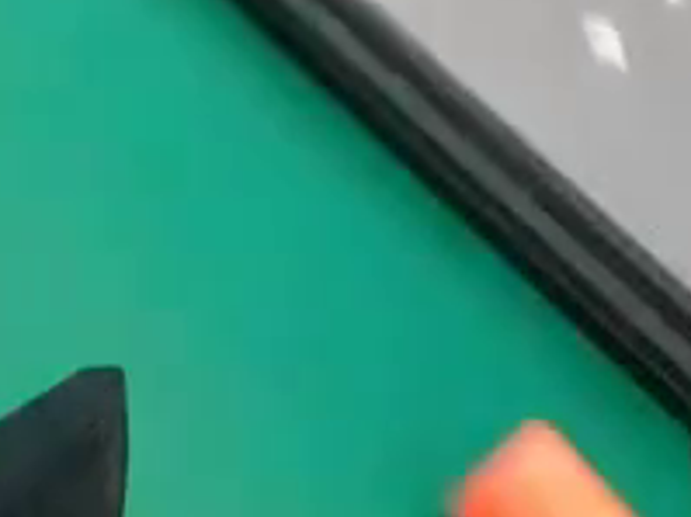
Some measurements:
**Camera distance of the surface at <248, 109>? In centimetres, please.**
Close to 30.0 cm.

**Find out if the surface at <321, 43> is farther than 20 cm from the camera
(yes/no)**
yes

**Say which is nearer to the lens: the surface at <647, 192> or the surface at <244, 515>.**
The surface at <244, 515> is closest.

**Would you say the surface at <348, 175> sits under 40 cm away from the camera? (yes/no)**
yes

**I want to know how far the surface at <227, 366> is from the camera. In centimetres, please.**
Depth: 26.4 cm.

